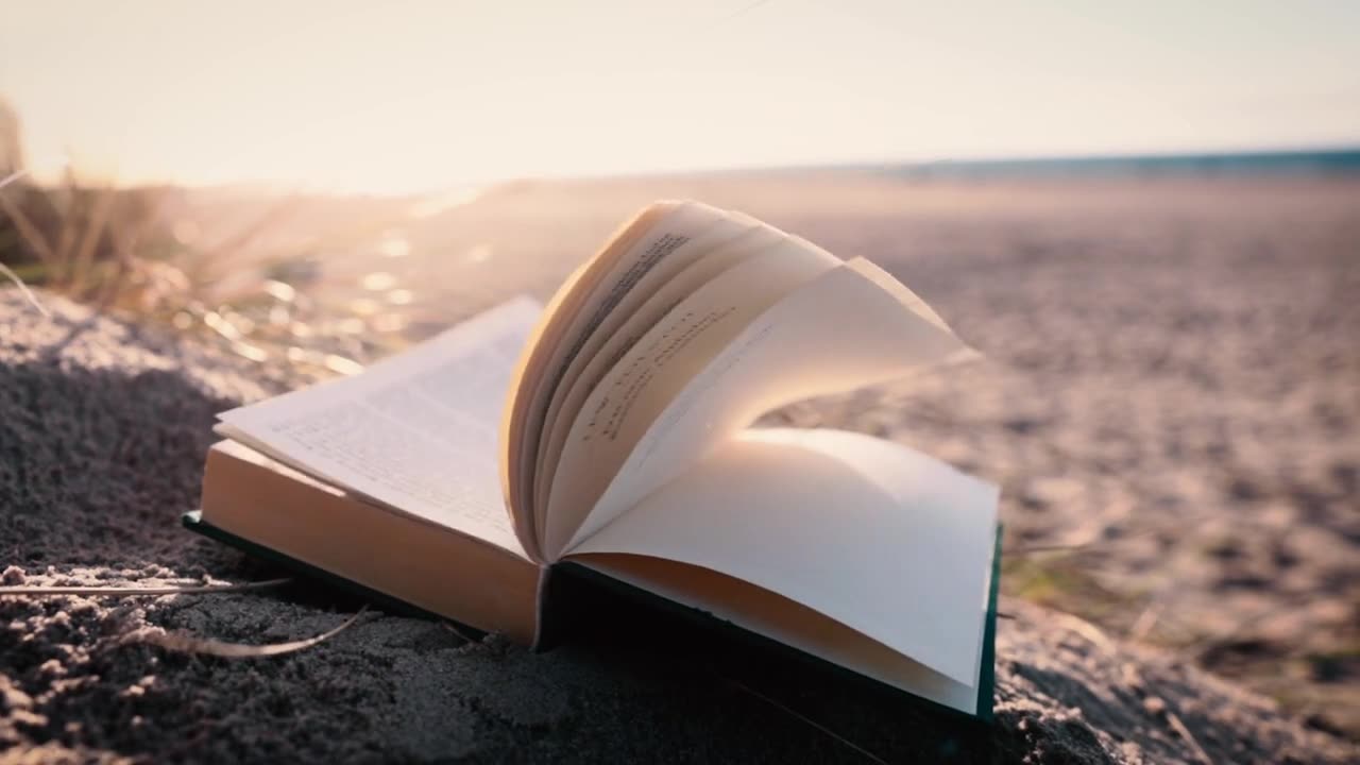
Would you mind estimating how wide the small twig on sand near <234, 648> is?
0.3 centimeters
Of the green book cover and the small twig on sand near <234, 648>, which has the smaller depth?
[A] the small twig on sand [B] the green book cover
A
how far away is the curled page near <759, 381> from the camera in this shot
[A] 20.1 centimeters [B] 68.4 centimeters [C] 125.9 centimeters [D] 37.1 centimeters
D
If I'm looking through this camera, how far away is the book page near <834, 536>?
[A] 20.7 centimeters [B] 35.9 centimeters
B
